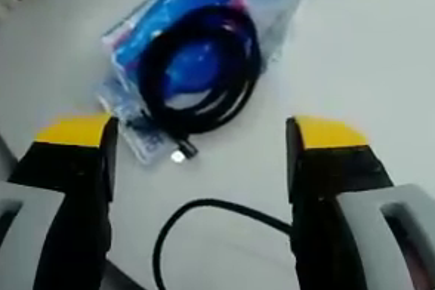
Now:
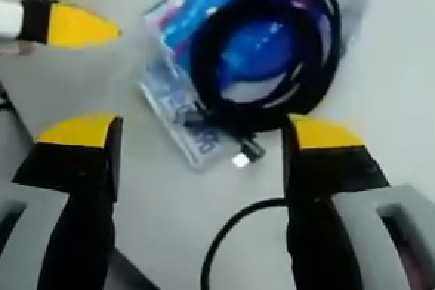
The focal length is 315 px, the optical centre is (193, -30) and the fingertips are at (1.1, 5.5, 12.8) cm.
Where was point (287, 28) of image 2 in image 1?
[218, 48]
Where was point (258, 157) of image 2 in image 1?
[192, 155]
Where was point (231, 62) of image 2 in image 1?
[172, 77]
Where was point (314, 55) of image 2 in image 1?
[239, 71]
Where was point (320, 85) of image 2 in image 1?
[242, 95]
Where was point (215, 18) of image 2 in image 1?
[159, 40]
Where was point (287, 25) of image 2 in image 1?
[218, 46]
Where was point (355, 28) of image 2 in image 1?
[277, 48]
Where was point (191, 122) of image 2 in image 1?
[139, 126]
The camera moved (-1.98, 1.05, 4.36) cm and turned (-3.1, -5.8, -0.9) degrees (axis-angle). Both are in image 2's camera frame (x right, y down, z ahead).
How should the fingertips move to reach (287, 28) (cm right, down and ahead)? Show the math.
In image 1: (218, 48)
Lens distortion: too large to triangulate
Depth ≈ 20.9 cm
Right of the camera ≈ 6.6 cm
Down from the camera ≈ 4.0 cm
From the fingertips = (right, down, depth) − fingertips = (6.6, 4.0, 20.9) − (1.1, 5.5, 12.8) = (5.5, -1.5, 8.1) cm
Is that point where the fingertips would close? no
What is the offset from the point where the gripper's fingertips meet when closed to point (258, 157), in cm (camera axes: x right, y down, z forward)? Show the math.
In image 1: (192, 155)
Lens distortion: too large to triangulate
Depth ≈ 15.2 cm
Right of the camera ≈ 3.6 cm
Down from the camera ≈ 10.5 cm
From the fingertips = (right, down, depth) − fingertips = (3.6, 10.5, 15.2) − (1.1, 5.5, 12.8) = (2.5, 5.0, 2.4) cm
Is that point where the fingertips would close? no
